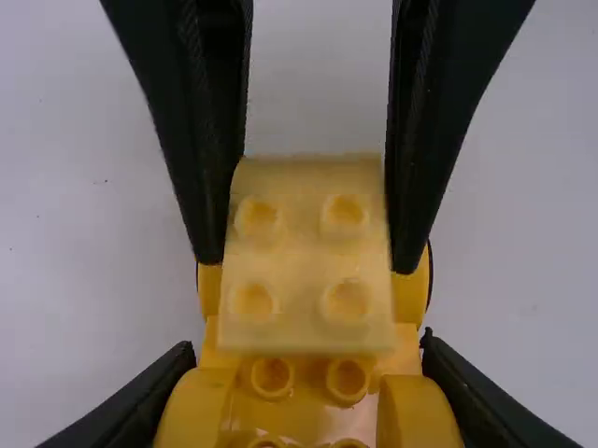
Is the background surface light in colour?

Yes, it is.

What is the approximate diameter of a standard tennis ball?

Approximately 6.7 centimetres.

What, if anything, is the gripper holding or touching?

A pale yellow studded toy block.

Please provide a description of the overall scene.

Two black gripper fingers extend from the top of the view on either side of a pale yellow toy block with four studs. Beneath it are orange-yellow studded pieces, with dark curved parts at the lower left and right. The background is a plain, light greyish surface with a few small dark specks.

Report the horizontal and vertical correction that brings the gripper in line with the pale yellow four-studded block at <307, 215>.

Left 0.000 m / up 0.040 m.

